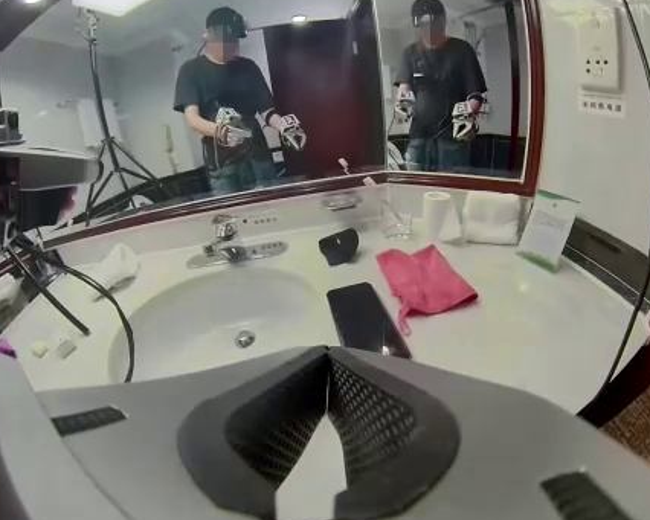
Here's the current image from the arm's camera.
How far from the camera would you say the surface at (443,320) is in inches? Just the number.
12.8
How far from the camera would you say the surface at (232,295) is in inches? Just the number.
19.0
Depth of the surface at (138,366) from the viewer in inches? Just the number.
13.6
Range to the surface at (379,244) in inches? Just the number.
21.2
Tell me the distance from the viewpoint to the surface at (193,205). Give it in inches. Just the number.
23.0
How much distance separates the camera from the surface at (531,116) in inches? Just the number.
13.1
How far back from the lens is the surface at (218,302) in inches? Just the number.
19.1
